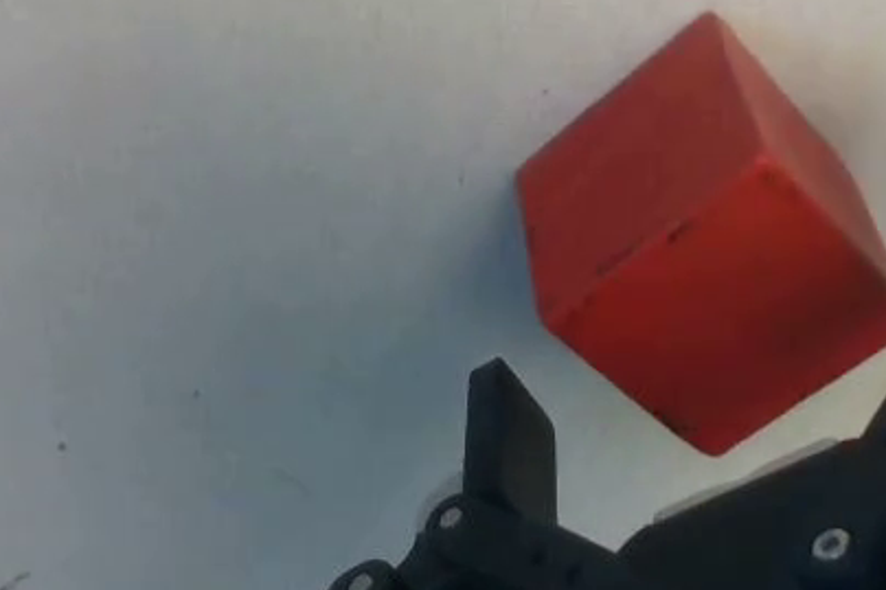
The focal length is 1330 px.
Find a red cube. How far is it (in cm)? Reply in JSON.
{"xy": [711, 229], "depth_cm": 21.7}
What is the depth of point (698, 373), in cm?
23.9
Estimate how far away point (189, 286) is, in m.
0.274
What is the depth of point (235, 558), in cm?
33.3
